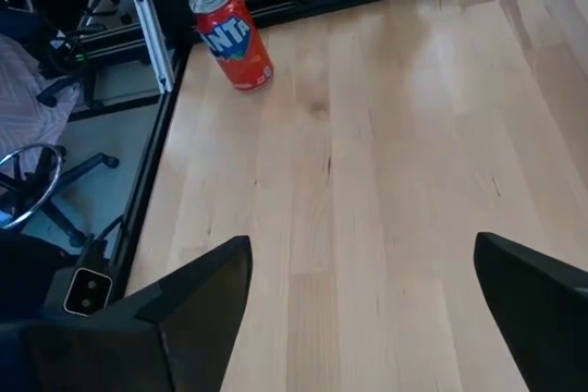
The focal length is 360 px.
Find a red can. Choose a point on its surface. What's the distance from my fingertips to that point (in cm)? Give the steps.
Where the fingertips would meet: at (363, 256), depth ~ 10.9 cm
Red can: at (227, 28), depth ~ 40.6 cm
Ahead = object depth - fingertip depth = 40.6 - 10.9 = 29.7 cm
Right of the fingertips ~ -12.8 cm
Down from the fingertips ~ -21.0 cm
Straight-line distance = sqrt(ahead**2 + right**2 + down**2) = sqrt(29.7**2 + (-12.8)**2 + (-21.0)**2) = 38.6 cm
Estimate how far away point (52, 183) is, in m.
1.441
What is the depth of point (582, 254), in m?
0.294
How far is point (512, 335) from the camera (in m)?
0.089
